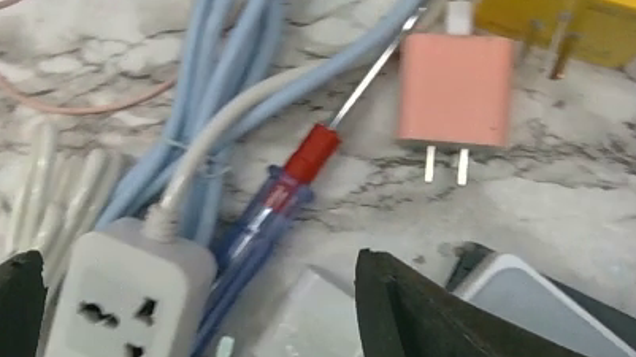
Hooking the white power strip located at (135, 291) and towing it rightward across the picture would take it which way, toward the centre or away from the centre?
toward the centre

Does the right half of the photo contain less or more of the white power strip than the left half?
less

